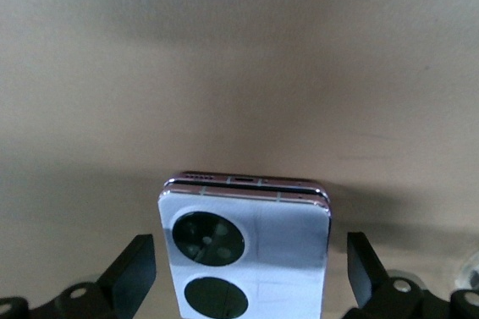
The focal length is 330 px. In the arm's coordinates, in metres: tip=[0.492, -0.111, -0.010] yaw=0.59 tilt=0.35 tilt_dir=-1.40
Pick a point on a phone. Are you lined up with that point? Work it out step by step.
Phone: pixel (244, 255)
Spot straight below the gripper: (251, 238)
Gap right in the image: about 0.000 m
Gap up in the image: about 0.005 m, ignoring height (the point only appears below the landing spot because of the viewpoint)
Image right, in the arm's axes = (cos(yaw), sin(yaw)) = (cos(0.59), sin(0.59)) = (0.831, 0.556)
Image up, in the arm's axes = (-sin(yaw), cos(yaw)) = (-0.556, 0.831)
Move = gap right * image right + gap up * image up = 0.000 * (0.831, 0.556) + 0.005 * (-0.556, 0.831) = (-0.003, 0.004) m
Target = tip + move = (0.492, -0.111) + (-0.003, 0.004) = (0.489, -0.107) m
Distance to move = sqrt((-0.003)^2 + 0.004^2) = 0.005 m
Lined up (within 0.02 m)? 0.005 < 0.02, so yes
